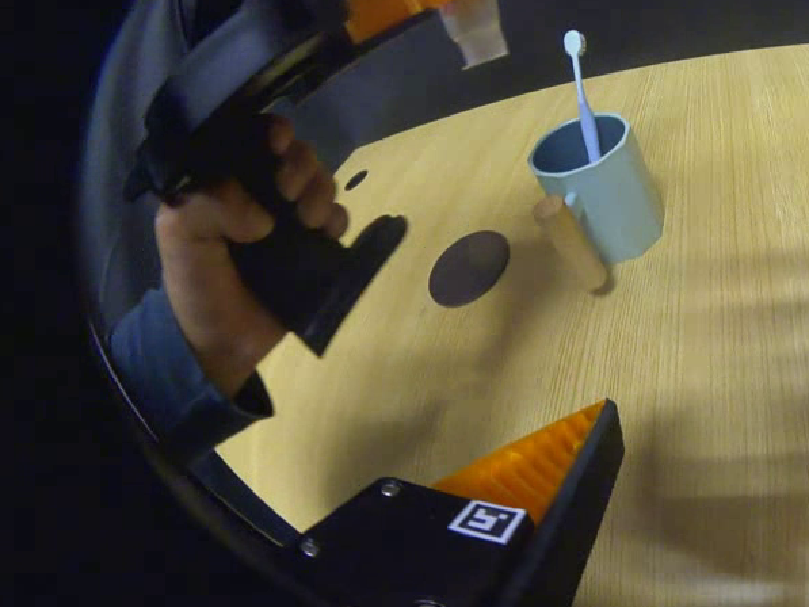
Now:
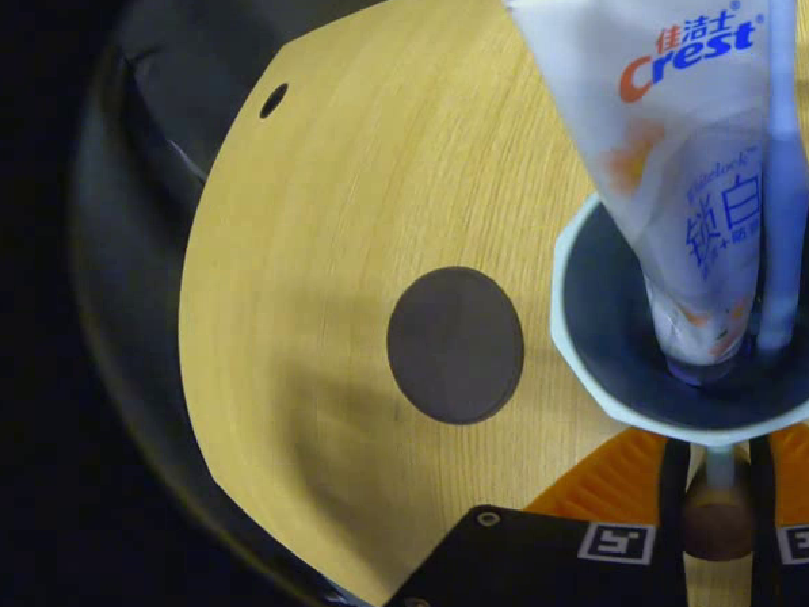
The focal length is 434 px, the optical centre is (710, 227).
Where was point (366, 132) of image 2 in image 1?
[434, 183]
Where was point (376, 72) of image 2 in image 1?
[438, 155]
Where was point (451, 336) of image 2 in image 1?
[473, 260]
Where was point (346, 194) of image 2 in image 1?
[418, 212]
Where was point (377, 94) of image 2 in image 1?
[440, 165]
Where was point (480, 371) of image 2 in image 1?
[485, 272]
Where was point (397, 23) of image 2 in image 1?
[450, 130]
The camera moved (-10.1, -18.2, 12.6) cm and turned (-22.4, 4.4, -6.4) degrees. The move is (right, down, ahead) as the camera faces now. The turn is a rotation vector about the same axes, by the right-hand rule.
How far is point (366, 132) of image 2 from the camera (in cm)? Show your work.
Same point in image 1: (434, 183)
Lens distortion: too large to triangulate
Depth by eye ≈ 23.7 cm
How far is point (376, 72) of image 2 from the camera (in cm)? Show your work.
Same point in image 1: (438, 155)
Lens distortion: too large to triangulate
Depth by eye ≈ 26.0 cm
